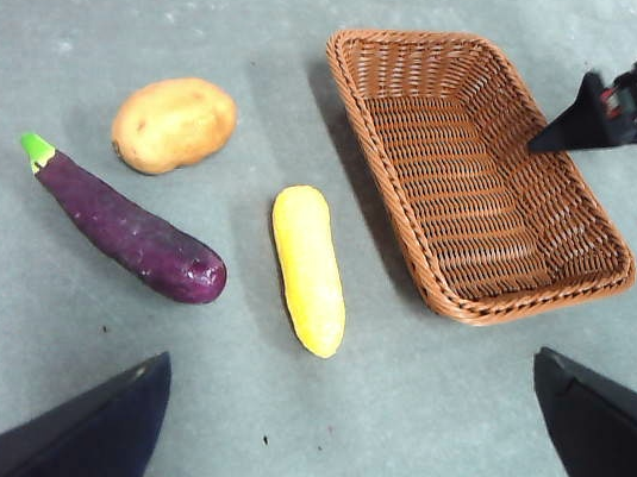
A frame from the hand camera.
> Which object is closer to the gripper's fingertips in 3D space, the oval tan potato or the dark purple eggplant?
The dark purple eggplant.
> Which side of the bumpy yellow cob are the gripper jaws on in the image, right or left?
Right.
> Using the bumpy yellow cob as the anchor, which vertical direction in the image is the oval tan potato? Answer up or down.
Up.
